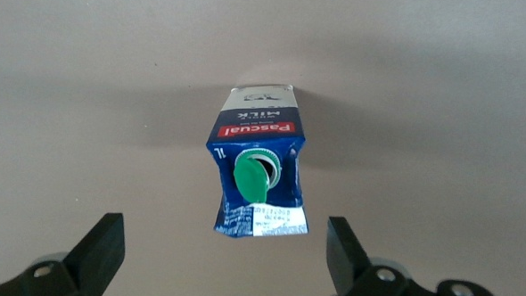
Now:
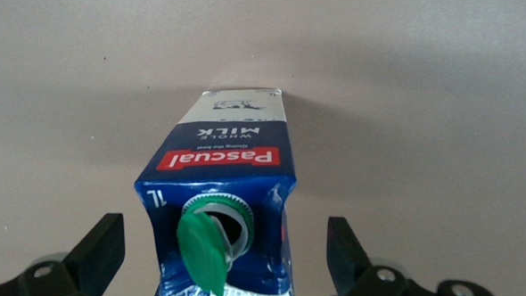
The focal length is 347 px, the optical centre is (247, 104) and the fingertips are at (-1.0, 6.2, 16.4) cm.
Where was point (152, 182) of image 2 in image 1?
[217, 143]
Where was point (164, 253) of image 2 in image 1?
[226, 185]
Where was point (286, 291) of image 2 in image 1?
[300, 206]
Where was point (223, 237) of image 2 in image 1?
[264, 170]
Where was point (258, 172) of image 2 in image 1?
[281, 135]
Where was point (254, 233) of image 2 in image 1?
[280, 171]
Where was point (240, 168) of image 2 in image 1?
[270, 134]
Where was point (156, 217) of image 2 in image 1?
[221, 164]
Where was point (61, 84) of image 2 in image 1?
[122, 85]
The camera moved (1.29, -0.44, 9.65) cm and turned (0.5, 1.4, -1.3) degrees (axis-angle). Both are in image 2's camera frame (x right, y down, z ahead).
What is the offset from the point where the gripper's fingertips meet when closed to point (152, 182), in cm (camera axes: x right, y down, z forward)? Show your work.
In image 1: (217, 143)
Lens distortion: small
Without the rotation = (217, 143) rotated by (-0.5, -1.4, 1.3) degrees = (207, 145)
Disparity in x = 207 - 152 = 55 px
Pixels from centre = 207 - 247 = -40 px
Depth = (focal length × move right - pixels from centre × move ahead) / disparity = (347 × 1.29 - (-40) × 9.65) / 55 = (447.63 - (-386)) / 55 = 833.63 / 55 = 15.2 cm
Right of the camera = (x - centre x) × depth / focal length = (152 - 247) × 15.2 / 347 = -4.2 cm
Down from the camera = (y - centre y) × depth / focal length = (182 - 104) × 15.2 / 347 = 3.4 cm
Offset = (right, down, depth) - fingertips = (-4.2, 3.4, 15.2) - (-1.0, 6.2, 16.4) = (-3.2, -2.8, -1.2) cm
Between the fingers? no
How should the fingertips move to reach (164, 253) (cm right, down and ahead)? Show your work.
In image 1: (226, 185)
Lens distortion: small
Without the rotation = (226, 185) rotated by (-0.5, -1.4, 1.3) degrees = (216, 188)
Disparity in y = 188 - 253 = -65 px
Pixels from centre = 188 - 104 = 84 px
Depth = (focal length × move down - pixels from centre × move ahead) / disparity = (347 × (-0.44) - 84 × 9.65) / (-65) = (-152.68 - 810.6) / (-65) = -963.28 / (-65) = 14.8 cm
Right of the camera = (x - centre x) × depth / focal length = (164 - 247) × 14.8 / 347 = -3.5 cm
Down from the camera = (y - centre y) × depth / focal length = (253 - 104) × 14.8 / 347 = 6.4 cm
Offset = (right, down, depth) - fingertips = (-3.5, 6.4, 14.8) - (-1.0, 6.2, 16.4) = (-2.5, 0.2, -1.6) cm
Between the fingers? maybe
